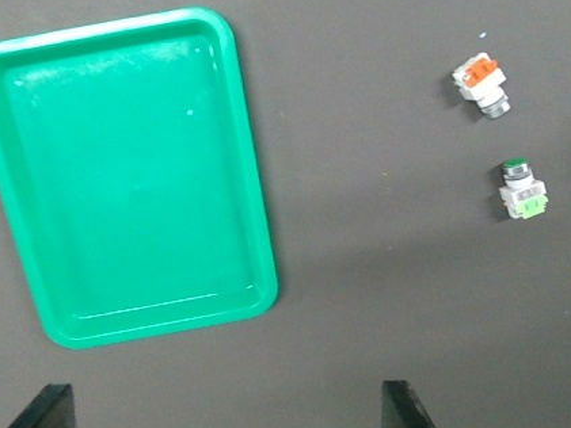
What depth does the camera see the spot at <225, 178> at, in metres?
0.573 metres.
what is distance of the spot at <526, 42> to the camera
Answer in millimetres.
572 millimetres.
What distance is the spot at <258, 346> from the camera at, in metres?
0.631 metres.
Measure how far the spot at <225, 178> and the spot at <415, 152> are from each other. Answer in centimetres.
21.2 centimetres.
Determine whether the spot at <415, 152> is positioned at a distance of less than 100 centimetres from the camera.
Yep.
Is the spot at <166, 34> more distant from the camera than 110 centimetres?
Nope.
